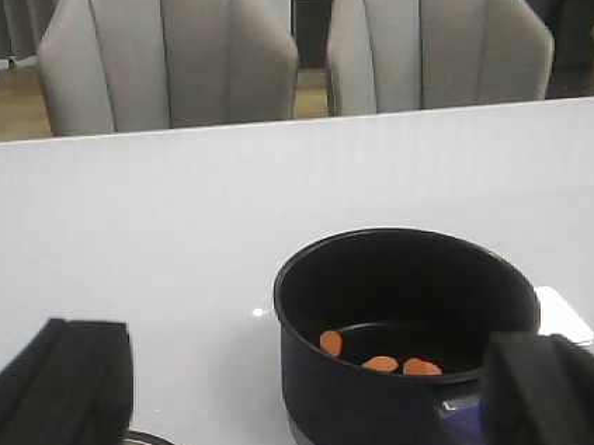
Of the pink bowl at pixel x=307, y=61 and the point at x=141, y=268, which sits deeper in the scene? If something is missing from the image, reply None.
None
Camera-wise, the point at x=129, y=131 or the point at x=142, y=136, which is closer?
It looks like the point at x=142, y=136 is nearer.
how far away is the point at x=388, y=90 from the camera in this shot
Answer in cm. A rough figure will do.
Its depth is about 145 cm.
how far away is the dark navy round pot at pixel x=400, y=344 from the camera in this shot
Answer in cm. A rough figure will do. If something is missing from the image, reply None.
Its depth is about 53 cm.
